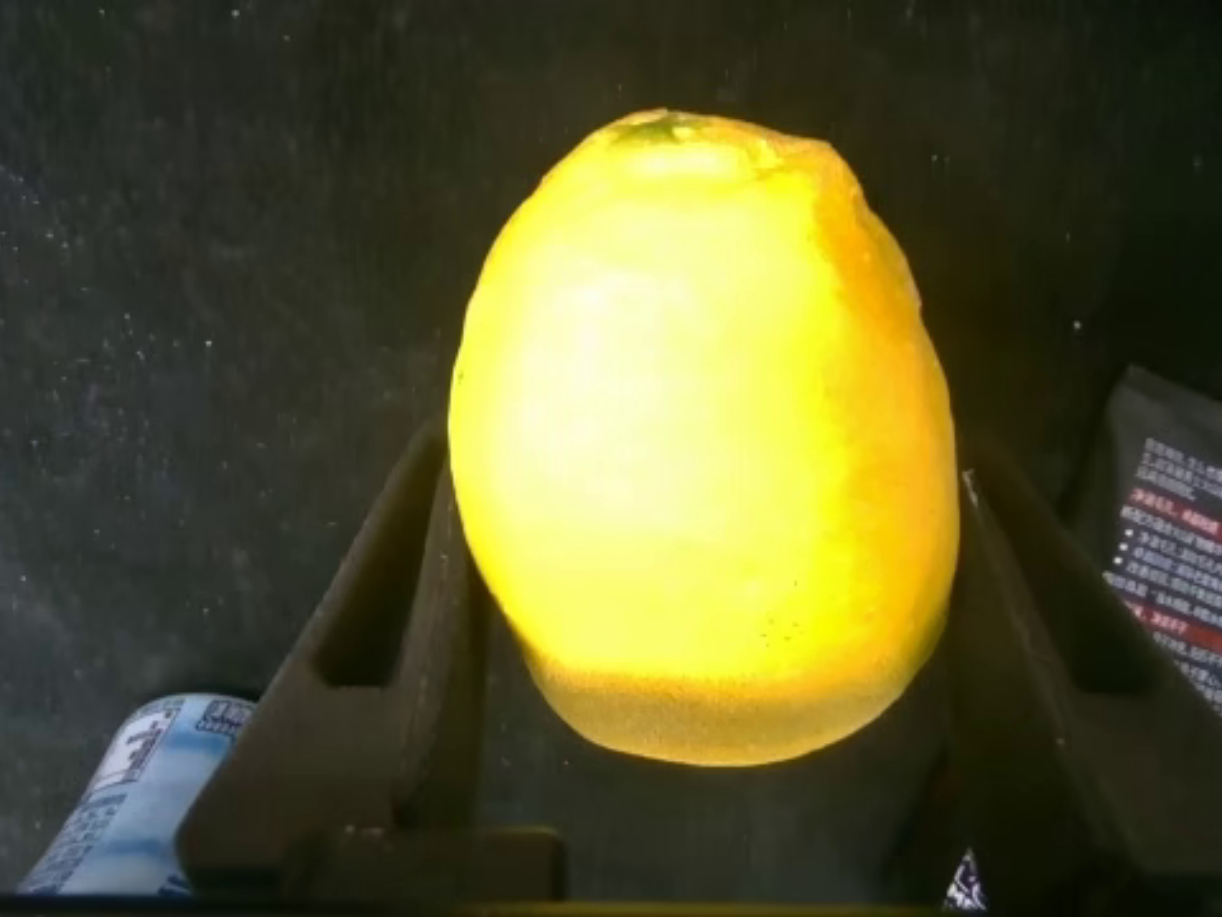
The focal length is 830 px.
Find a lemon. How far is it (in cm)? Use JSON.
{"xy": [703, 436], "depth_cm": 8.6}
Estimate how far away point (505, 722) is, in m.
0.17
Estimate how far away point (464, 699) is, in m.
0.10
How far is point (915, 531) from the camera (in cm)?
9.5
